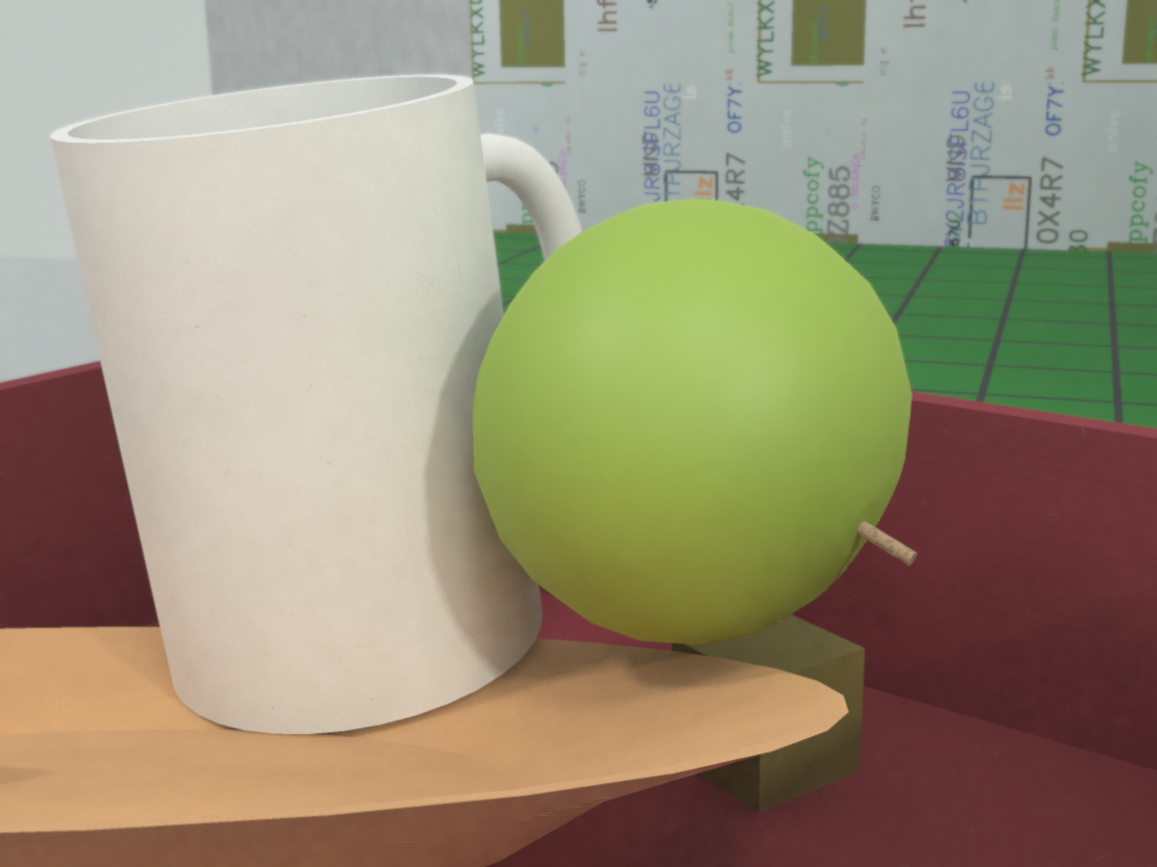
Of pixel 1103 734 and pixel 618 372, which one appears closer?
pixel 618 372

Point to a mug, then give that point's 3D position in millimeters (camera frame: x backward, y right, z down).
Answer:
(309, 387), at (-252, -46, -8)

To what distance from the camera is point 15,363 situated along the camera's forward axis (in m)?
3.902

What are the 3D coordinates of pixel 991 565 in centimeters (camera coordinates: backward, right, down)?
(-32.4, 9.1, 2.9)

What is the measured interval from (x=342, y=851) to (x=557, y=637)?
234mm

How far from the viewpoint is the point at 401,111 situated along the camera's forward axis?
0.814 feet

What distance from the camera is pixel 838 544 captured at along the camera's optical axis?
24.5 cm

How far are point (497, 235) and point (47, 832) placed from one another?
99.6 cm

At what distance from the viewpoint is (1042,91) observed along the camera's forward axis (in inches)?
37.99

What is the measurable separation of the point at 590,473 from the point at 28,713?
12.6 cm

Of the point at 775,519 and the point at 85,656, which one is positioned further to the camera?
the point at 85,656

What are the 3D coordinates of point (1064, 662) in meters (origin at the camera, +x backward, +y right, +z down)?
(-0.319, 0.105, 0.049)

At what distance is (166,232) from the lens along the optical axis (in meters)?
0.245

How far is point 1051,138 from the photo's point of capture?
3.185ft

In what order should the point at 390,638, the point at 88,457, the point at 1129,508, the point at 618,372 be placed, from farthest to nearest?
the point at 88,457 > the point at 1129,508 > the point at 390,638 > the point at 618,372

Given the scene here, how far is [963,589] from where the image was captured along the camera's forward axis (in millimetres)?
330

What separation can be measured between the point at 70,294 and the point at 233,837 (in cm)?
504.9

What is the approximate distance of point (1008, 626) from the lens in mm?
325
